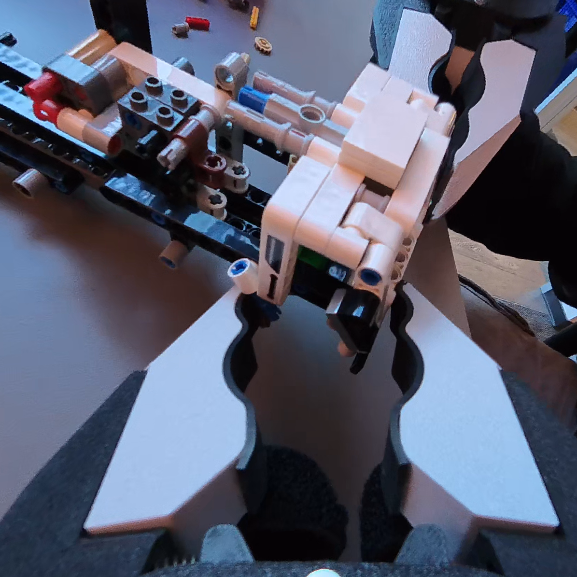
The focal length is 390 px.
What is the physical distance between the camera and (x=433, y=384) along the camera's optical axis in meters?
0.084

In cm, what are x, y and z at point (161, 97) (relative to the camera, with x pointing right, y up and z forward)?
(-3.4, 5.3, 12.2)

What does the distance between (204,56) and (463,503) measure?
0.283 meters

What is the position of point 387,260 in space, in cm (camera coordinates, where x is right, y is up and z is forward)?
(2.4, 0.6, 9.0)

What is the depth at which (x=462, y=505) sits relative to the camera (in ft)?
0.190

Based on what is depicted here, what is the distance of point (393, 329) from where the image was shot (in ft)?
0.401

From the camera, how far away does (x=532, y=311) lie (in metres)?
1.586

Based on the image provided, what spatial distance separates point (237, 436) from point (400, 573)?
1.49 inches

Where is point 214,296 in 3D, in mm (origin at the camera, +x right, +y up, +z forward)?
(-31, -5, 178)

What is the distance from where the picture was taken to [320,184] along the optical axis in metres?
0.094

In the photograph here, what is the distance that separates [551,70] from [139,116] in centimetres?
17.8

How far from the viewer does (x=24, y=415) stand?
12.9 centimetres

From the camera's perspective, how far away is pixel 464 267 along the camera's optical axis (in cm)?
154.2

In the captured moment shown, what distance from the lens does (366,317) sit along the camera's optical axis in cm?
9.6

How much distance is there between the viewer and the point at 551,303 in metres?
1.634
